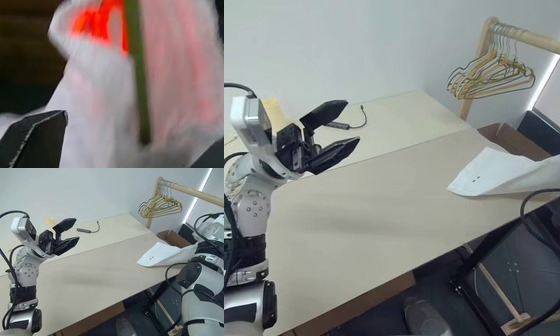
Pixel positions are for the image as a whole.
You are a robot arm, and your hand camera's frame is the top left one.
[INFO] nearest to cam (the surface at (52, 125)|the surface at (5, 161)): The surface at (5, 161)
[INFO] camera-to-surface at (25, 127) distance: 80 millimeters
[INFO] distance camera to the surface at (30, 121): 86 millimeters
[INFO] the surface at (52, 125) distance from the surface at (5, 161): 25 millimeters
[INFO] measured distance the surface at (25, 127) to the surface at (30, 121): 6 millimeters
